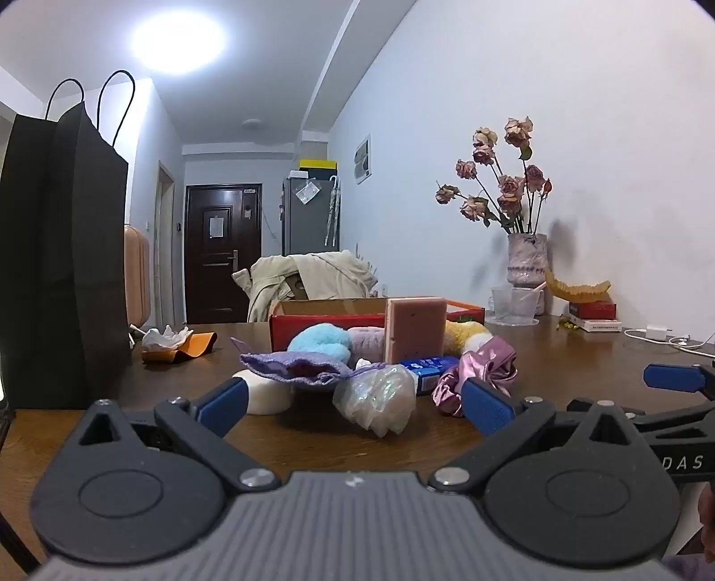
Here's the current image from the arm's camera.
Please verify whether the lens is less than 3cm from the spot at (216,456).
no

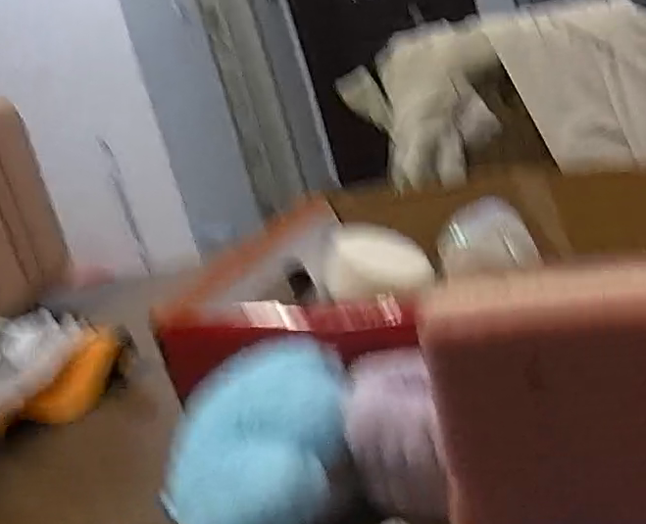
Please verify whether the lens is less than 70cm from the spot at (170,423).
yes

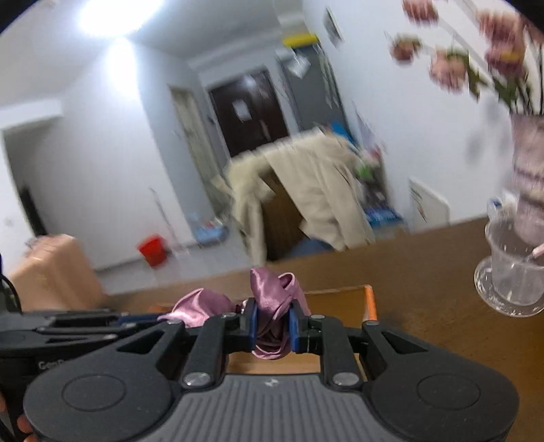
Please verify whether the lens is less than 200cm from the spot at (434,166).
yes

